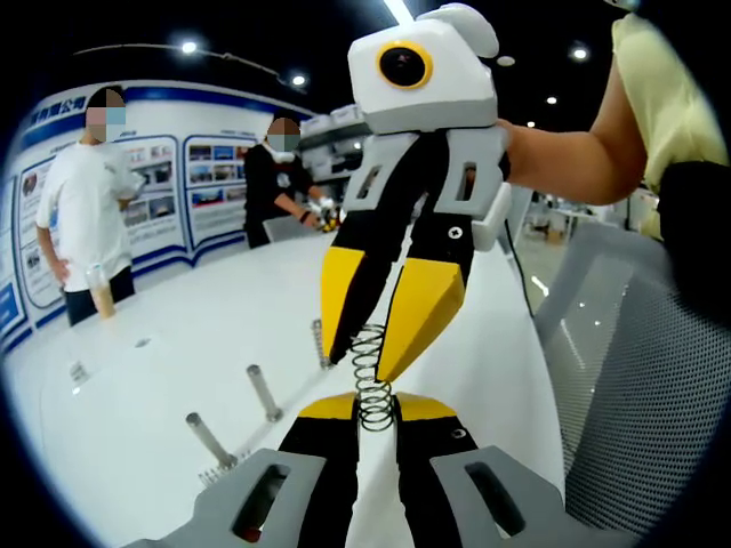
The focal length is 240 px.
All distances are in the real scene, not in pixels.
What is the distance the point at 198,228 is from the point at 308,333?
7.337 feet

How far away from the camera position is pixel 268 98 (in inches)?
87.60

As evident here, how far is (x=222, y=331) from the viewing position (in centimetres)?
34.6

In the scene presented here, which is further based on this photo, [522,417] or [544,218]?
[544,218]

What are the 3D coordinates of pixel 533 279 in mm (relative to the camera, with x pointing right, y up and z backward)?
(1698, 13, -2103)

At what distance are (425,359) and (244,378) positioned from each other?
21.1 centimetres

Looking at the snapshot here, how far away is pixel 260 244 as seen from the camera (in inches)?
55.75

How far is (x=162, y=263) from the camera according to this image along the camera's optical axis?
5.030 feet

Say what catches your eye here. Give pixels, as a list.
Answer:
- grey mesh chair [640,389]

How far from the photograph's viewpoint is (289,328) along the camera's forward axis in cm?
35.4

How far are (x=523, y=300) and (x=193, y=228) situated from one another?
245.3 cm

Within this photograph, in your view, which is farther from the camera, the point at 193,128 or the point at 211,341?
the point at 193,128

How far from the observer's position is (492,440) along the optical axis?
0.465ft

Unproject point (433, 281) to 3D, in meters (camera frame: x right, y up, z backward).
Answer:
(0.022, 0.000, -0.081)

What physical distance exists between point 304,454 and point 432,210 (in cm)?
10.0

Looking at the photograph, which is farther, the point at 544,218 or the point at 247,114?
the point at 544,218

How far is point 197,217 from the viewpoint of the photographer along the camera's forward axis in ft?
5.928

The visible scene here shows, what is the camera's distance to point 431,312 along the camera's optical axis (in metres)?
0.079
